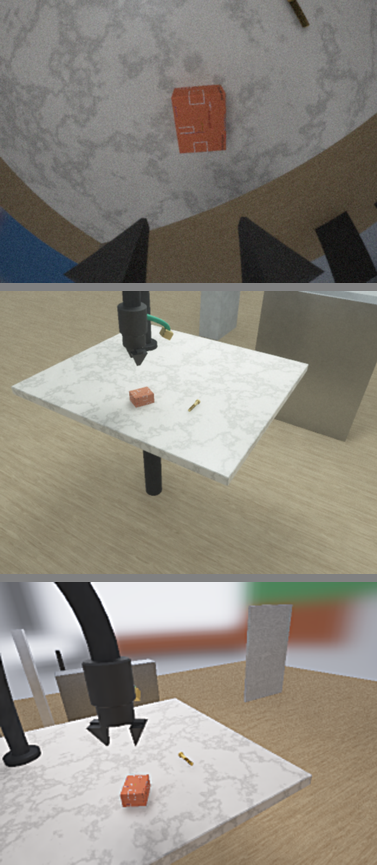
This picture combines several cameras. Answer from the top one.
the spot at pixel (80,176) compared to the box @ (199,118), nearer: the box @ (199,118)
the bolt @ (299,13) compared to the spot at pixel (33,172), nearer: the bolt @ (299,13)
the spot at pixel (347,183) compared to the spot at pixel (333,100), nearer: the spot at pixel (333,100)
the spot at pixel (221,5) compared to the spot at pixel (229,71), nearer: the spot at pixel (221,5)
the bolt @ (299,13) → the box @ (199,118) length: 0.151 m
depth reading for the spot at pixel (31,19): 0.131 m
